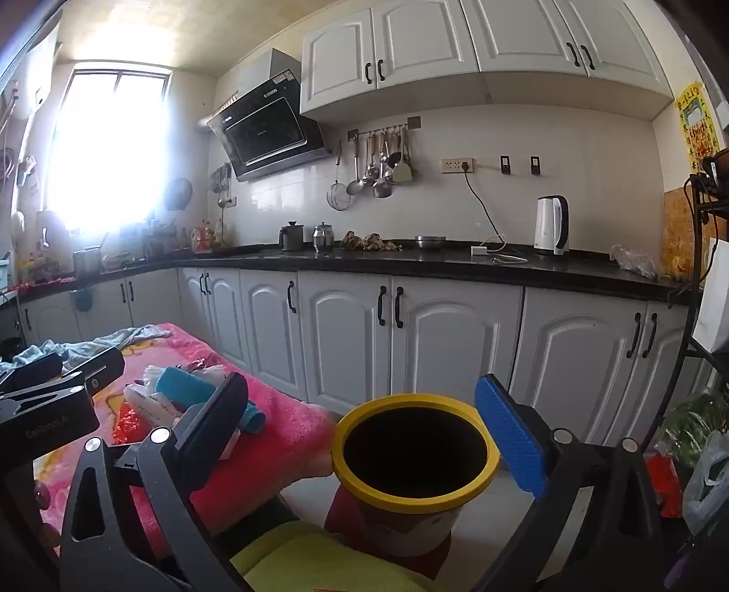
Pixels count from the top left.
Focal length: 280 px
Estimate the distance from the camera to point (480, 400). [cm] ~11cm
Estimate the distance from the camera to point (167, 98). [cm] ~161cm
Estimate the distance from the camera to point (265, 107). [cm] ~131cm
